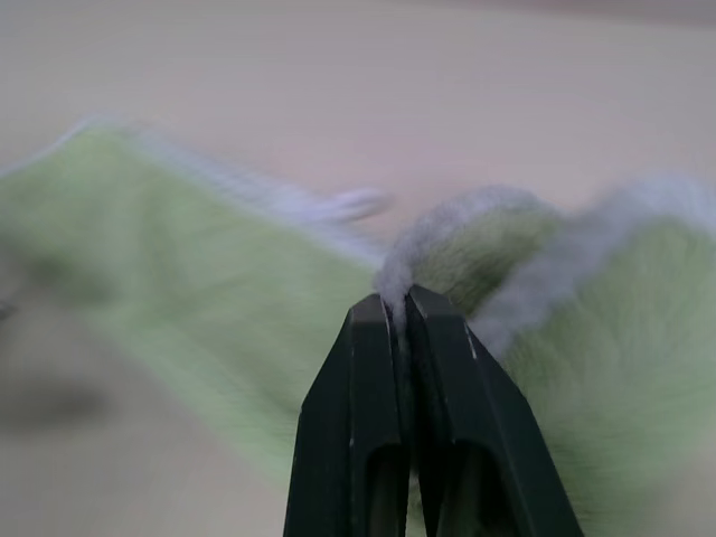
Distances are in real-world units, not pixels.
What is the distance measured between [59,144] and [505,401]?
1.121ft

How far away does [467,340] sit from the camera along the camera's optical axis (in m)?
0.071

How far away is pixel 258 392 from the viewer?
0.540 feet

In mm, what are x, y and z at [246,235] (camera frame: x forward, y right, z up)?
(216, -52, 16)

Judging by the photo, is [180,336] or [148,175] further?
[148,175]

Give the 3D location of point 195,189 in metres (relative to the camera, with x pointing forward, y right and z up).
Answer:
(0.245, -0.087, 0.044)

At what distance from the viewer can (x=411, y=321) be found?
82mm

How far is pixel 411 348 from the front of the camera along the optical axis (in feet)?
0.259

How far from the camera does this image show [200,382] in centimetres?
17.3

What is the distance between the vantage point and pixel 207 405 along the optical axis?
16.5 cm

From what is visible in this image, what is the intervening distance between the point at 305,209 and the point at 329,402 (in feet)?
0.539

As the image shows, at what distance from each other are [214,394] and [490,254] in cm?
11.8

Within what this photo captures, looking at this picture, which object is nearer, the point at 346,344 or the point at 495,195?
the point at 346,344

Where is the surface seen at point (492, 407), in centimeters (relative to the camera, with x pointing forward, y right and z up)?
(6.2, 2.0, -2.0)

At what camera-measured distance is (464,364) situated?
67mm

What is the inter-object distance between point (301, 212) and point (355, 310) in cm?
14.3

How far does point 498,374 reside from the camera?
0.223ft

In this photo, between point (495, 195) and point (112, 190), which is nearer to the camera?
point (495, 195)

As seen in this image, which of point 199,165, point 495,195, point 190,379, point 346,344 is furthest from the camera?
point 199,165

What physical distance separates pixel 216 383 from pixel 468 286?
0.112 metres

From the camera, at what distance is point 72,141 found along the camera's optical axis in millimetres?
301

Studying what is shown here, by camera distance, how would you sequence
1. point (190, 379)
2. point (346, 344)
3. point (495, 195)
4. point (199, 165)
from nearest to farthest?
point (346, 344) → point (495, 195) → point (190, 379) → point (199, 165)

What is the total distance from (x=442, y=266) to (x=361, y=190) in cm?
12.6
